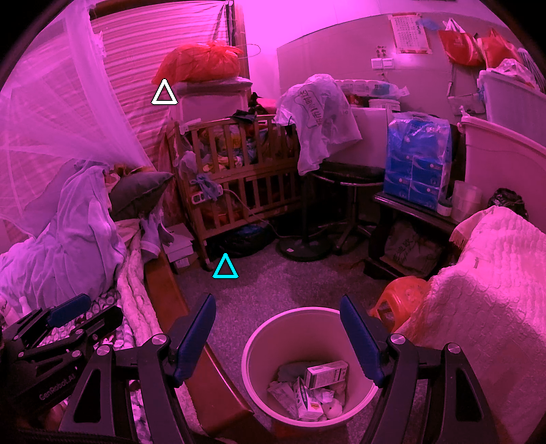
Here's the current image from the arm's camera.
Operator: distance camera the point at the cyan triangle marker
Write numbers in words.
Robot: One hundred twenty-four centimetres.
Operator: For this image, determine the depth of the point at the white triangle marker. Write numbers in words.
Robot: One hundred sixteen centimetres.
